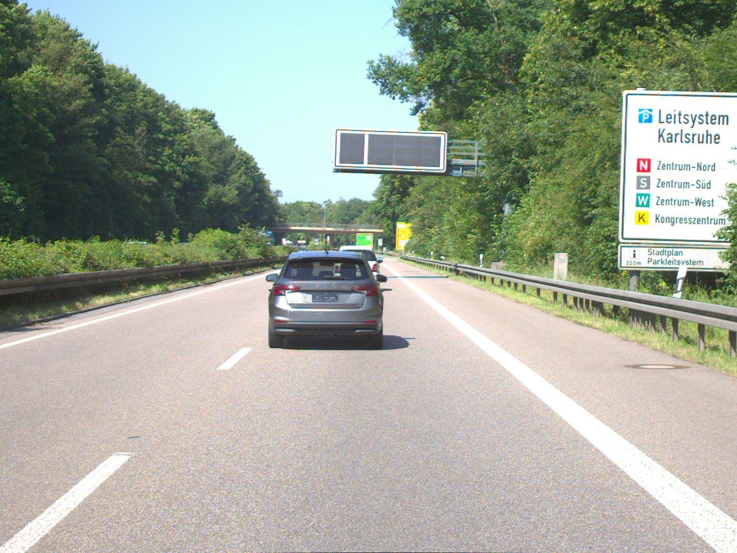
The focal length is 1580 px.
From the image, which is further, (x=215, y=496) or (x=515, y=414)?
(x=515, y=414)

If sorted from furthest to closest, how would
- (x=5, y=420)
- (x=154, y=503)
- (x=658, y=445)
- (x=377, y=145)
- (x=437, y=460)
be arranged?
(x=377, y=145) → (x=5, y=420) → (x=658, y=445) → (x=437, y=460) → (x=154, y=503)

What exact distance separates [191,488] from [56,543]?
1.87 metres

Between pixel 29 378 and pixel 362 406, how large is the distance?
15.1 ft

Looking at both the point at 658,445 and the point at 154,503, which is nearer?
the point at 154,503

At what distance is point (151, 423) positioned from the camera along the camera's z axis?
13.3 m

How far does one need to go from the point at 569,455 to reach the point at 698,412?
136 inches

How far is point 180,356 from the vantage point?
2090cm

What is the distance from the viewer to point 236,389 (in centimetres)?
1643

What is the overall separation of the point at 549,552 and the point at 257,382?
9566mm

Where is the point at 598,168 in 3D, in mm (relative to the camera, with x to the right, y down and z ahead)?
(6527, -3048, 44681)

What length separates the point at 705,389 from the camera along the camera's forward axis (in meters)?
16.9

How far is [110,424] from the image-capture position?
13.1 m

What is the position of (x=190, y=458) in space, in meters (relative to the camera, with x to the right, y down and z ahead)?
(-1.26, 1.28, 11.17)

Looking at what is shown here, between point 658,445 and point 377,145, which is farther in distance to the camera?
point 377,145

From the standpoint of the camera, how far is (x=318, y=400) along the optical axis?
15.3 metres

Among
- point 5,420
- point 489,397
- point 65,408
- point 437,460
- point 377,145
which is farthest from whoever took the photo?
point 377,145

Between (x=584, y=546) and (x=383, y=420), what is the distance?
5637 millimetres

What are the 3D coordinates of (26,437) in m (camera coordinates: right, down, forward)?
(-2.65, 1.24, 12.23)

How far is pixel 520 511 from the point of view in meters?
9.15

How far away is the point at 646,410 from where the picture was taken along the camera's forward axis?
14707 mm

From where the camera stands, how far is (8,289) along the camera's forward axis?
1169 inches

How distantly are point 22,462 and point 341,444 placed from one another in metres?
2.45
